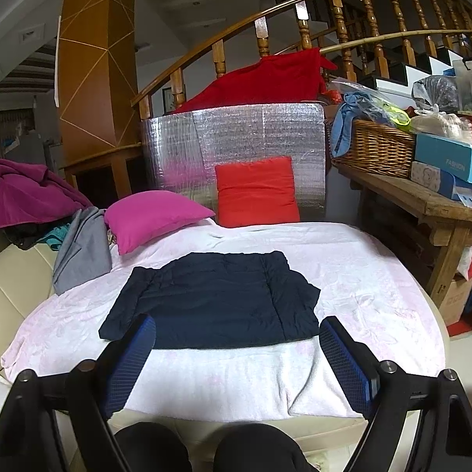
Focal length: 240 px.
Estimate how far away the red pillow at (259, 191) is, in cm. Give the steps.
Actual size ≈ 39.1 cm
Opposite edges: (217, 195), (295, 188)
Size in pixels = sqrt((295 - 217)^2 + (195 - 188)^2) = 78 px
Distance from the camera = focal length * actual size / size in pixels = 240 * 39.1 / 78 = 120.3 cm
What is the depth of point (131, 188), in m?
1.171
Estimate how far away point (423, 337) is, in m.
0.411
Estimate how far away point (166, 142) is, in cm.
119.4
